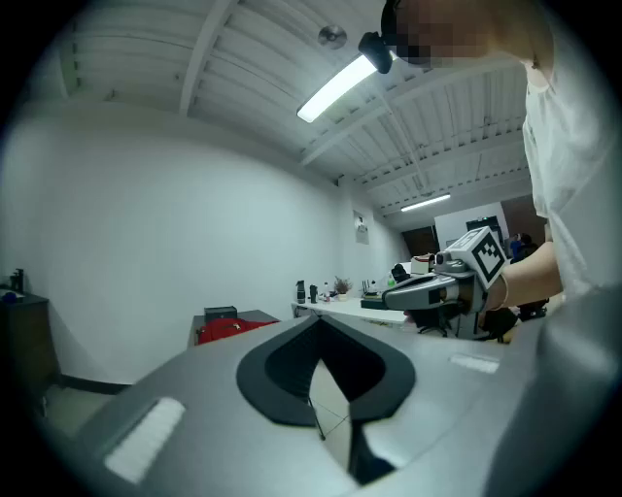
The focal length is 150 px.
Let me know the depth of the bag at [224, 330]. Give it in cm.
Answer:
Its depth is about 51.0 cm.
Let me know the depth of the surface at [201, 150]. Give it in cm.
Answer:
Its depth is about 110.1 cm.
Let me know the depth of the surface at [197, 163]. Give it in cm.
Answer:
Its depth is about 107.7 cm.
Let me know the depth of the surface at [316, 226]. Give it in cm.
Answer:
Its depth is about 204.4 cm.
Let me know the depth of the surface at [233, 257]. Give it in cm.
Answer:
Its depth is about 125.0 cm.
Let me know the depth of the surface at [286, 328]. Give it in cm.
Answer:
Its depth is about 8.7 cm.
